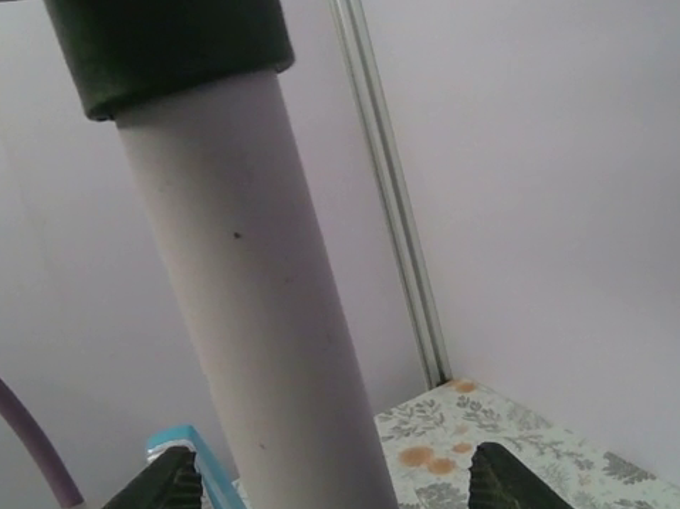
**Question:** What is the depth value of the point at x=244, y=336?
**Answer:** The camera is 6.8 cm from the point at x=244, y=336.

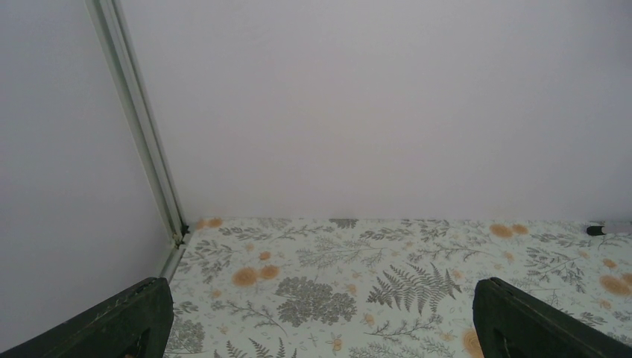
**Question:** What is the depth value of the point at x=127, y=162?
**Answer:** The camera is 51.1 cm from the point at x=127, y=162.

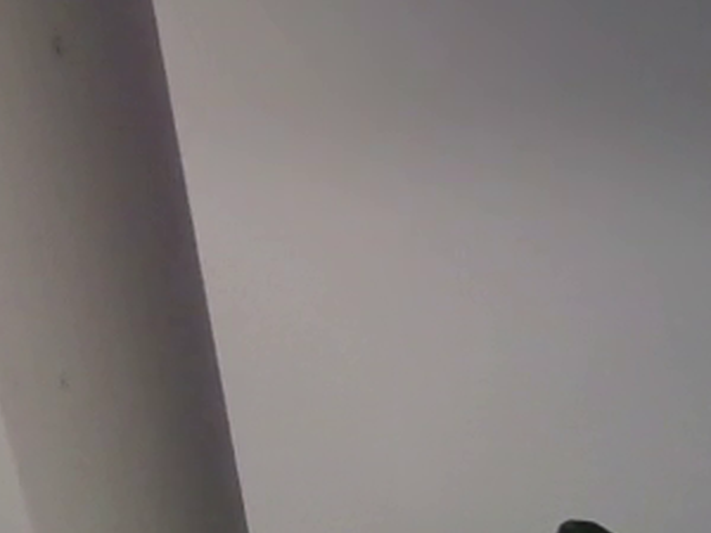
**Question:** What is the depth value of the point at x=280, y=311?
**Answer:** The camera is 39.7 cm from the point at x=280, y=311.

